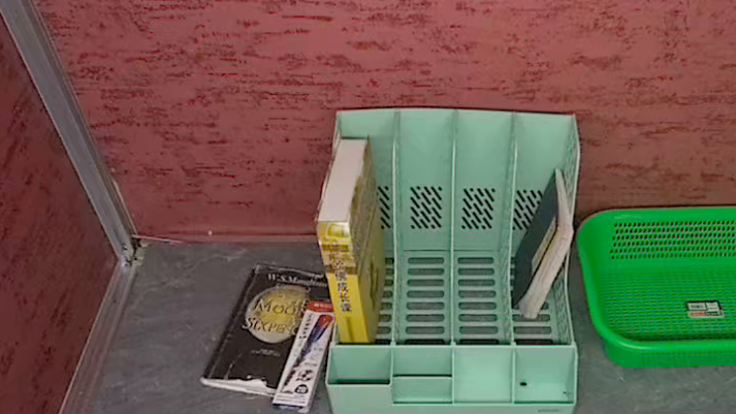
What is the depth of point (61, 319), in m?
1.085
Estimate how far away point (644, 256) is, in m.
1.189
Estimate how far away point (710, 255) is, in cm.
118.9
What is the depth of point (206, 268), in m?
1.196
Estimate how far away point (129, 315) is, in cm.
114.4
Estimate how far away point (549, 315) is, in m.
1.128
